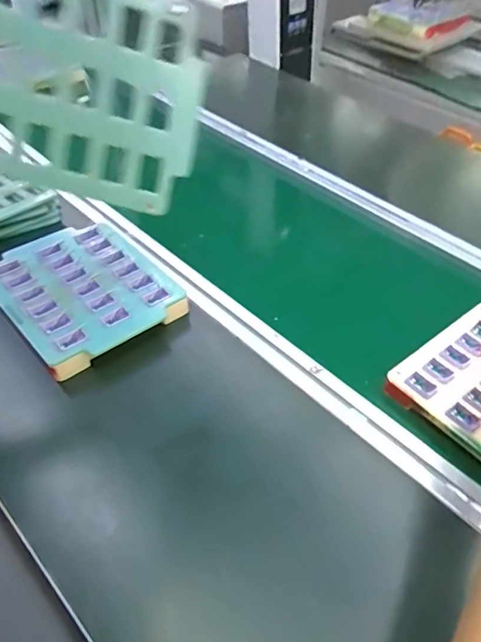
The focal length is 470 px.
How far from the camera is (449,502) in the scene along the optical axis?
0.418 m

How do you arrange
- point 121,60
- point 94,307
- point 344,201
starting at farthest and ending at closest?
point 344,201
point 94,307
point 121,60

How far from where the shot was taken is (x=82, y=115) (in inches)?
17.61

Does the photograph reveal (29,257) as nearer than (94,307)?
No

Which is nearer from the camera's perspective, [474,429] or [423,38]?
[474,429]

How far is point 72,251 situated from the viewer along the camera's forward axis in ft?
2.083

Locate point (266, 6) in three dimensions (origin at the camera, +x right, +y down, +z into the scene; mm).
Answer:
(65, -701, 1170)

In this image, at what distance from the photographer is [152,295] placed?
577 mm

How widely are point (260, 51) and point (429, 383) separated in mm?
1020

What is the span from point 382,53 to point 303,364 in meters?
1.068

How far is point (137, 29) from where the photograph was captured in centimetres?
43.9

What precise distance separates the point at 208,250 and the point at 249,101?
41.0cm

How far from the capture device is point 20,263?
615 millimetres

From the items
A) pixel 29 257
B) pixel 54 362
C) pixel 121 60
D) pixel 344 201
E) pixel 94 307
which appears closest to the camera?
pixel 121 60

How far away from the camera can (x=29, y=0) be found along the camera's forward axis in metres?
0.425

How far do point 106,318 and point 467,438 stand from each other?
0.412 meters

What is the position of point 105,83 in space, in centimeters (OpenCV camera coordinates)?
(-11.5, -19.9, 44.3)

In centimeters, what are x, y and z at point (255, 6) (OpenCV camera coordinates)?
(4.0, -72.3, 120.8)

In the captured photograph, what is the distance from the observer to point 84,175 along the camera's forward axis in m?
0.456

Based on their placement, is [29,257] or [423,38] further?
[423,38]

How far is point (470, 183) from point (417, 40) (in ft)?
1.262

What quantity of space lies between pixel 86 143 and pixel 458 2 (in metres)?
1.277

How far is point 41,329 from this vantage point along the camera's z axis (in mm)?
536
